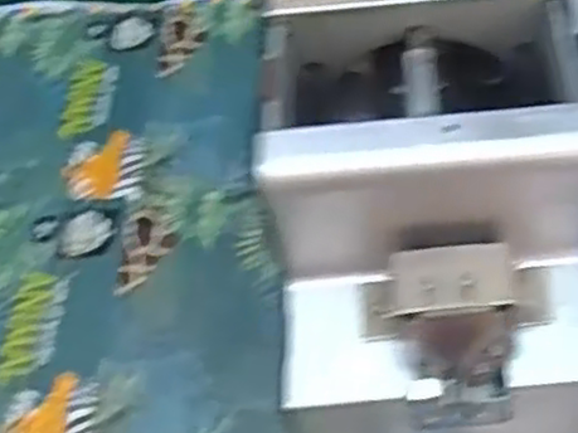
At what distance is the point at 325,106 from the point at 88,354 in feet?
0.551

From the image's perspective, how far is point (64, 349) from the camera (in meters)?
0.457

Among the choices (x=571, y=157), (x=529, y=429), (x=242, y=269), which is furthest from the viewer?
(x=242, y=269)

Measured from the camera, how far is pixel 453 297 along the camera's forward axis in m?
0.319

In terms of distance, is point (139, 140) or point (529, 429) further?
point (139, 140)

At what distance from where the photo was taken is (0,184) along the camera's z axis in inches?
20.43

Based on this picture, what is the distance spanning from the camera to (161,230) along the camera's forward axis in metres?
0.485

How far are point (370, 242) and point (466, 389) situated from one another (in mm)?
68

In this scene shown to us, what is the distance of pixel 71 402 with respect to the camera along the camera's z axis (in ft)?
1.451

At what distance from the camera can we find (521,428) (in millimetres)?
390

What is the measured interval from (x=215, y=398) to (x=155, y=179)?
13.5 centimetres

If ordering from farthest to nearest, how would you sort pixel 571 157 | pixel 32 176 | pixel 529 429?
pixel 32 176 → pixel 529 429 → pixel 571 157

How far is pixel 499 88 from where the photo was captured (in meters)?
0.388

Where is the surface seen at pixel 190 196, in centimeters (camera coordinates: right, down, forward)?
(-5.2, -1.1, 49.5)

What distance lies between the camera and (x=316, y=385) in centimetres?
33.9

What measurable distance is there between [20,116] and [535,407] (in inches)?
13.29

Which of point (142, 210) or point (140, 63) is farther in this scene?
point (140, 63)

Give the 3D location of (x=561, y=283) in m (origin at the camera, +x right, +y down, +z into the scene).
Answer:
(0.106, 0.027, 0.337)

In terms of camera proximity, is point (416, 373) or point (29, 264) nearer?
point (416, 373)

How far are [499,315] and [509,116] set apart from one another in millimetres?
74

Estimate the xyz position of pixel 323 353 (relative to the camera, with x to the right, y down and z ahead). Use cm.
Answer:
(1.4, 5.2, 34.5)

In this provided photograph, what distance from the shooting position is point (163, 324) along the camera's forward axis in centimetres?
45.2

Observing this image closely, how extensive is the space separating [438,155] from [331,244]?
0.068 m
